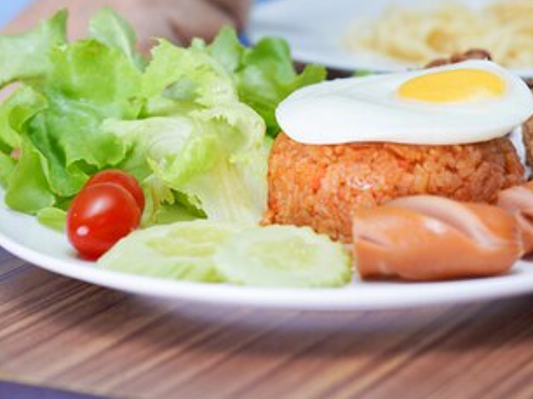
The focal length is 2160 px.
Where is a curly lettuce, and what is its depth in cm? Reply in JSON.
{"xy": [134, 117], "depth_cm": 76.8}
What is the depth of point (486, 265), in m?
0.659
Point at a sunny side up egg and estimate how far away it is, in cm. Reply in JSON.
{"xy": [410, 107], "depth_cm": 71.2}
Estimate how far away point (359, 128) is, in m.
0.703
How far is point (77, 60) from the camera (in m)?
0.766
